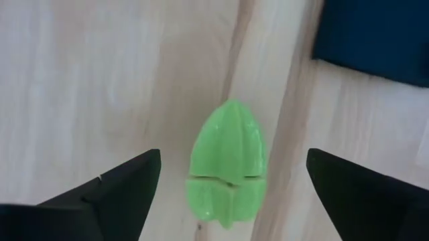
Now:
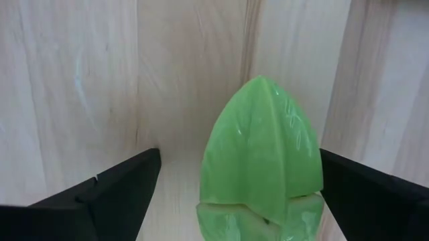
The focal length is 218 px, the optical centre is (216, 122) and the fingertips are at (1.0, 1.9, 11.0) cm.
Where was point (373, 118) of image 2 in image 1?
[305, 134]
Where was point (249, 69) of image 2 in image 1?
[227, 93]
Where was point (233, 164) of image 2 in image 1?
[210, 150]
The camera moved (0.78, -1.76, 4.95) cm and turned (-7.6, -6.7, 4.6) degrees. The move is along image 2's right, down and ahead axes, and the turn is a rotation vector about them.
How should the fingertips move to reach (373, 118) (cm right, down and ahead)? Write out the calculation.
Match in image 1: (305, 134)
Lens distortion: small
With the camera's turn undone = (305, 134) rotated by (7.6, 6.7, -4.6) degrees = (336, 96)
Disparity in x = 336 - 373 = -37 px
Pixels from centre = 336 - 216 = 120 px
Depth = (focal length × move right - pixels from centre × move ahead) / disparity = (218 × 0.78 - 120 × 4.95) / (-37) = (170.04 - 594) / (-37) = -423.96 / (-37) = 11.5 cm
Right of the camera = (x - centre x) × depth / focal length = (373 - 216) × 11.5 / 218 = 8.3 cm
Down from the camera = (y - centre y) × depth / focal length = (118 - 122) × 11.5 / 218 = -0.2 cm
Offset = (right, down, depth) - fingertips = (8.3, -0.2, 11.5) - (1.0, 1.9, 11.0) = (7.3, -2.1, 0.5) cm
Between the fingers? no
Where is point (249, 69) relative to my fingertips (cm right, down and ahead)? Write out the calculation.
Match in image 1: (227, 93)
Lens distortion: small
With the camera's turn undone = (227, 93) rotated by (7.6, 6.7, -4.6) degrees = (250, 60)
Disparity in y = 60 - 69 = -9 px, too small to triangulate
Depth ≈ 10.3 cm
Right of the camera = (x - centre x) × depth / focal length = (249 - 216) × 10.3 / 218 = 1.6 cm
Down from the camera = (y - centre y) × depth / focal length = (69 - 122) × 10.3 / 218 = -2.5 cm
Offset = (right, down, depth) - fingertips = (1.6, -2.5, 10.3) - (1.0, 1.9, 11.0) = (0.6, -4.4, -0.7) cm
Between the fingers? no
